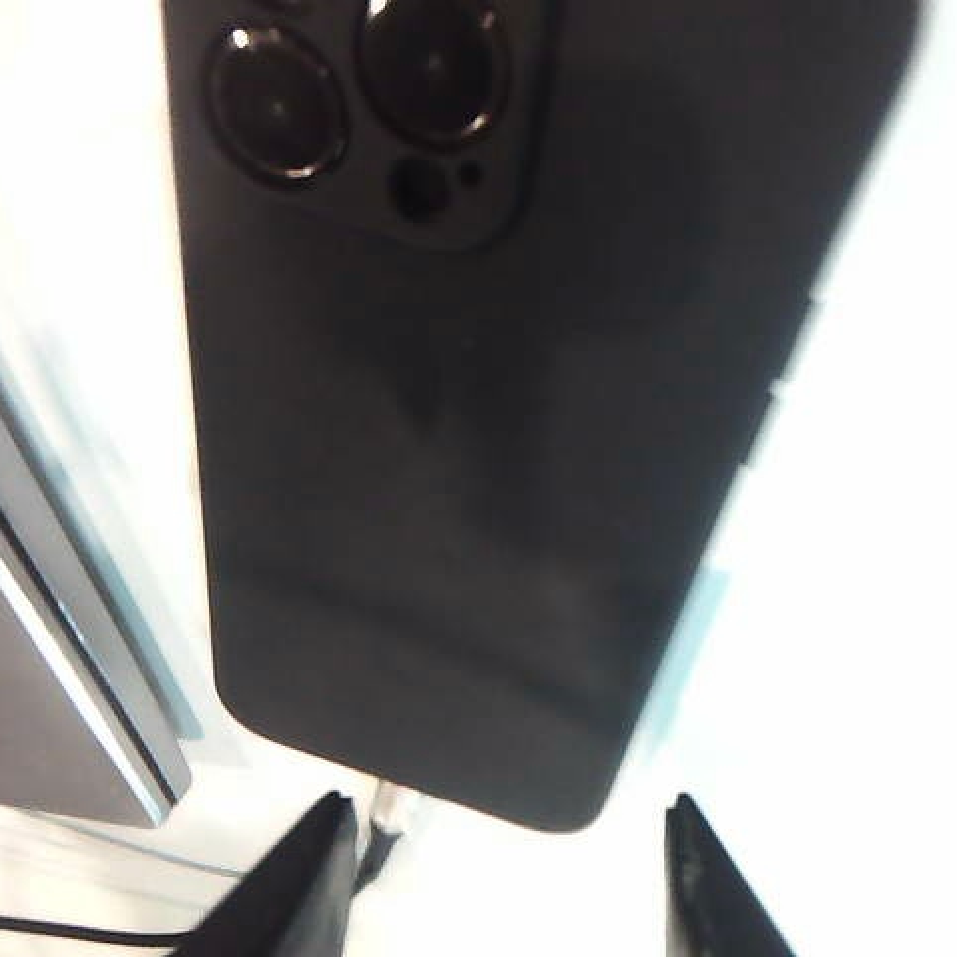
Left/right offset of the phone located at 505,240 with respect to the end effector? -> 0.3 cm left
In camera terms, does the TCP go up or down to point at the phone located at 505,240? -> up
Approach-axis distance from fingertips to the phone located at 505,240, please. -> about 4.5 cm
